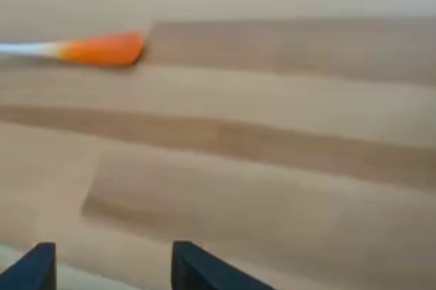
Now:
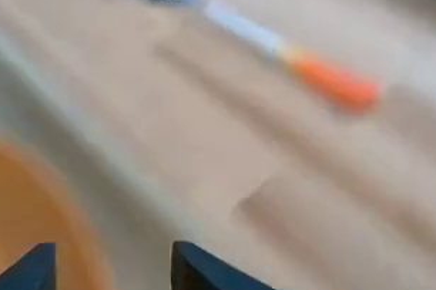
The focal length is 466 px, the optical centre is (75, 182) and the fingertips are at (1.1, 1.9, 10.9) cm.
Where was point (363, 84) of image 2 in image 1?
[129, 37]
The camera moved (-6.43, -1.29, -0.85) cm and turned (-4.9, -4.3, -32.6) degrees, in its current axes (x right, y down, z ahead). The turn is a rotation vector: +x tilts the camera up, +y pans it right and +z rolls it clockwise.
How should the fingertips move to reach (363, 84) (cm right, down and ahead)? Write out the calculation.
Same point in image 1: (129, 37)
Lens distortion: small
With the camera's turn undone = (129, 37) rotated by (4.9, 4.3, 32.6) degrees = (249, 56)
Disparity in x = 249 − 363 = -114 px
Pixels from centre = 249 − 75 = 174 px
Depth = (focal length × move right − pixels from centre × move ahead) / disparity = (466 × (-6.43) − 174 × (-0.85)) / (-114) = (-2996.38 − (-147.9)) / (-114) = -2848.48 / (-114) = 25.0 cm
Right of the camera ≈ 15.6 cm
Down from the camera ≈ -5.3 cm
From the fingertips = (right, down, depth) − fingertips = (15.6, -5.3, 25.0) − (1.1, 1.9, 10.9) = (14.5, -7.2, 14.1) cm
Between the fingers? no
